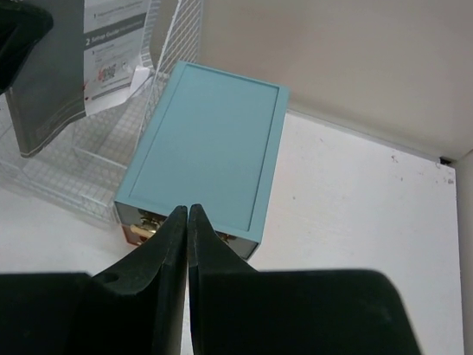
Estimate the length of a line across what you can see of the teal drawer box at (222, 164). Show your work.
True span ≈ 16.0 cm
Endpoints: (137, 148), (272, 174)
Apparent span = √((272 - 137)² + (174 - 148)²) = 137 px
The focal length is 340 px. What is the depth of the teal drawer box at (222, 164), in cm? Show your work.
Depth = focal length · true span / apparent span = 340 · 16.0 / 137 = 39.7 cm
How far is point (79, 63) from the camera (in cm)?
32.8
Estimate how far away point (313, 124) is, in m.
0.64
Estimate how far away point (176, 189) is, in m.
0.38
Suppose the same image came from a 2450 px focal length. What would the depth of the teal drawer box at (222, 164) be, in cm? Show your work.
Depth = focal length · true span / apparent span = 2450 · 16.0 / 137 = 286.1 cm
